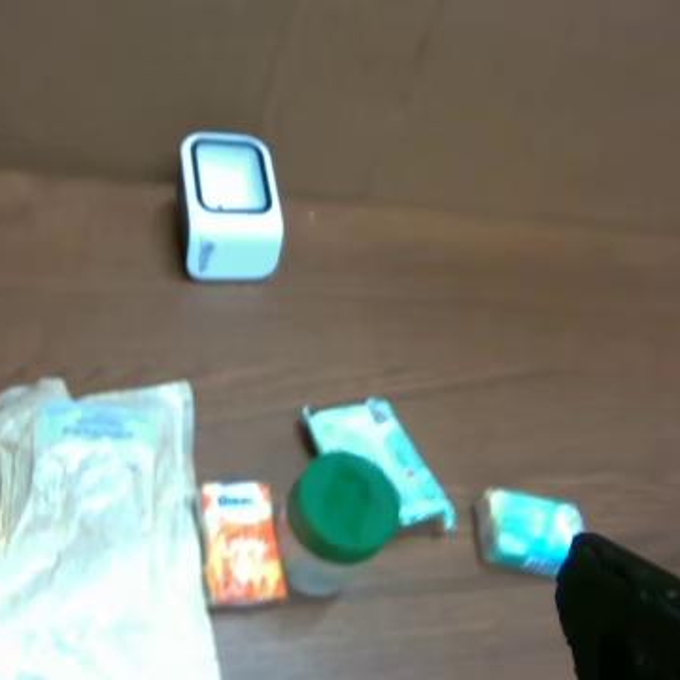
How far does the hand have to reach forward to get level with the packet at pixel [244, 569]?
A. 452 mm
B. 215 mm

B

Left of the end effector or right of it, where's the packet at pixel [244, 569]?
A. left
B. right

A

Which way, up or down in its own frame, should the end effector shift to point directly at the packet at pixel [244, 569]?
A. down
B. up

A

